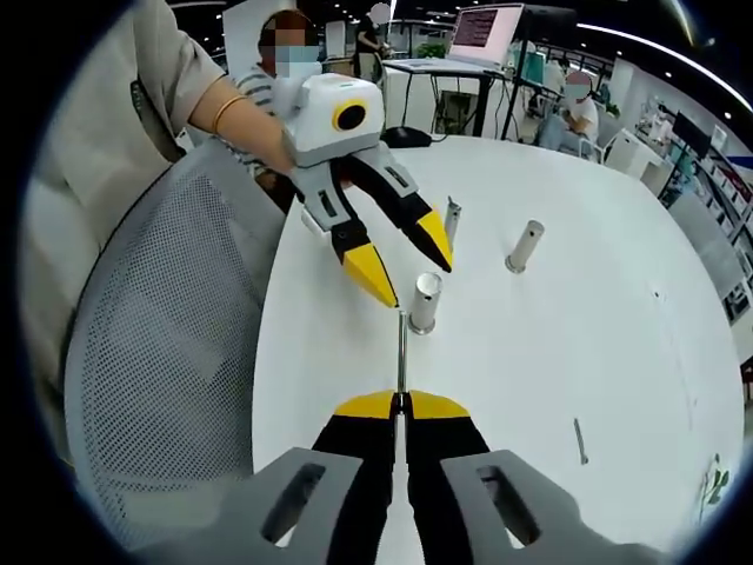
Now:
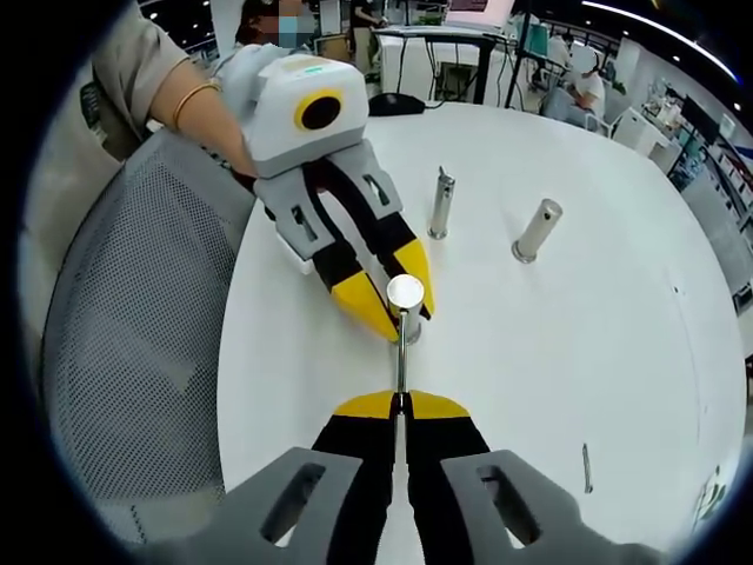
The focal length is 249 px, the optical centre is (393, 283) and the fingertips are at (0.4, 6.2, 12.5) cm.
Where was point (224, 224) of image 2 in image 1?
[256, 233]
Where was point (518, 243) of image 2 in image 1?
[510, 257]
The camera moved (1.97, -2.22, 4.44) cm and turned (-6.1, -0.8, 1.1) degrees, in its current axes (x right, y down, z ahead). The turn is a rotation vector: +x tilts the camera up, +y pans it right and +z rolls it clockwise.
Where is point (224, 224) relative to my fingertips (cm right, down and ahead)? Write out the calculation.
Match in image 1: (256, 233)
Lens distortion: too large to triangulate
Depth by eye: about 22.4 cm
Right of the camera: about -18.8 cm
Down from the camera: about -6.6 cm
Offset = (right, down, depth) - fingertips = (-18.8, -6.6, 22.4) - (0.4, 6.2, 12.5) = (-19.2, -12.8, 9.9) cm
Is that point where the fingertips would close? no
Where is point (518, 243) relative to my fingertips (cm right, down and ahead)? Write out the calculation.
Match in image 1: (510, 257)
Lens distortion: too large to triangulate
Depth by eye: about 21.4 cm
Right of the camera: about 11.9 cm
Down from the camera: about -3.9 cm
Offset = (right, down, depth) - fingertips = (11.9, -3.9, 21.4) - (0.4, 6.2, 12.5) = (11.5, -10.1, 8.9) cm
Is that point where the fingertips would close? no
